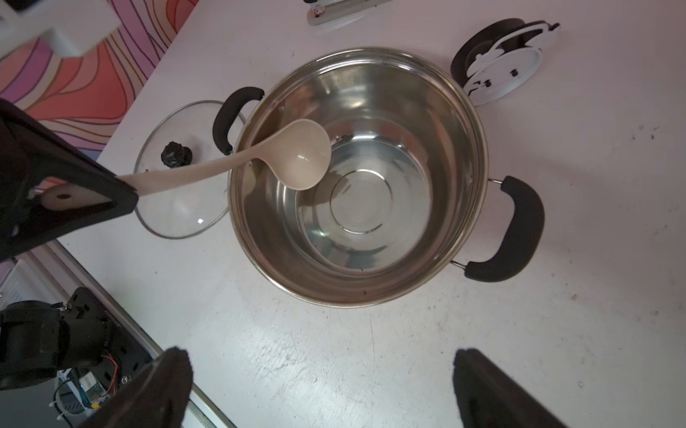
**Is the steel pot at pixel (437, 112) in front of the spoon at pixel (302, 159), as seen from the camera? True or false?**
true

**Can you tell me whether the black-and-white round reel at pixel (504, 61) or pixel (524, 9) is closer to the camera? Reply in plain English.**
Comparing the black-and-white round reel at pixel (504, 61) and pixel (524, 9), the smaller distance from the camera belongs to the black-and-white round reel at pixel (504, 61).

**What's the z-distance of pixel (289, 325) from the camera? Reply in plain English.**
Pixel (289, 325) appears at a camera distance of 36.6 cm.

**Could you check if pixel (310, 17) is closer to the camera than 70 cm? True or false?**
true

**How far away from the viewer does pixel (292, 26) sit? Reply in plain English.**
From the viewpoint of this photo, pixel (292, 26) is 50.6 cm away.

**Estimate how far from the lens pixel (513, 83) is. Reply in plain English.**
Looking through the camera, pixel (513, 83) is about 35.8 cm away.

